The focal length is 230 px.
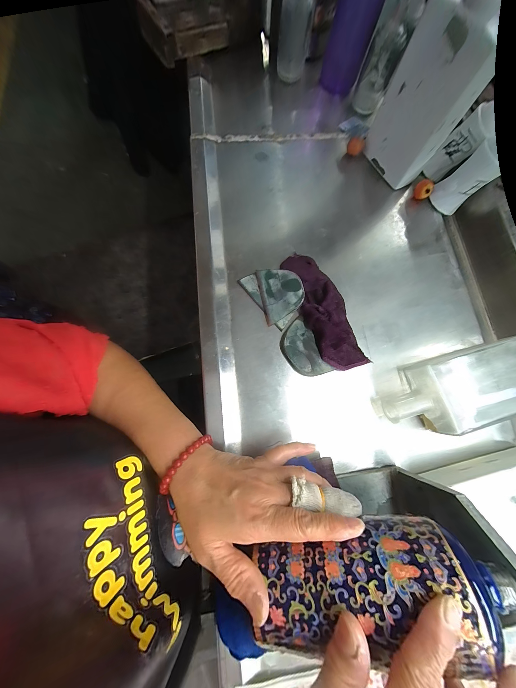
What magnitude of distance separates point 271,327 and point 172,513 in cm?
24.6

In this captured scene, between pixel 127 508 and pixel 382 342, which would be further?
pixel 382 342

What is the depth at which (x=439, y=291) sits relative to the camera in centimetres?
36.4

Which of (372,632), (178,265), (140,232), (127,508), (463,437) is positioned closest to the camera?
(372,632)

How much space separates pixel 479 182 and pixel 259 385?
464 mm

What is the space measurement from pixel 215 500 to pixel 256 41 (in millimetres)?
850

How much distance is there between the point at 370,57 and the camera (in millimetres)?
409

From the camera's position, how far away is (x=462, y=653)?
137mm

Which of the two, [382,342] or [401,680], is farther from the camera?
[382,342]

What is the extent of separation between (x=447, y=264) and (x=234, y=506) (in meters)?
0.466

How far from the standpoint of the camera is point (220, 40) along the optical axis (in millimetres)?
506

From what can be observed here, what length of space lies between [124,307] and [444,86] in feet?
3.543

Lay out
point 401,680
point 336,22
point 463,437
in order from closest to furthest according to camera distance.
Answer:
1. point 401,680
2. point 463,437
3. point 336,22

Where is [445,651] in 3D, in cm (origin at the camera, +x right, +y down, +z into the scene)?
(10.6, 17.4, 12.8)

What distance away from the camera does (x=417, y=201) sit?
403mm

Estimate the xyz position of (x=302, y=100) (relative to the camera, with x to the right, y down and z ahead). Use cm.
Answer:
(9.4, -51.9, 48.4)

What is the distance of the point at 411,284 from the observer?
367 mm

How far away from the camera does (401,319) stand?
1.153 ft

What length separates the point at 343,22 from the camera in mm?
376

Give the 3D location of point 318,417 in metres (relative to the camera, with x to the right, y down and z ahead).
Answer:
(0.082, 0.099, 0.307)

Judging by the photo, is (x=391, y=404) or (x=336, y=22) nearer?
(x=391, y=404)

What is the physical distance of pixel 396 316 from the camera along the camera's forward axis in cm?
35.2

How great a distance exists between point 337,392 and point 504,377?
0.201 m
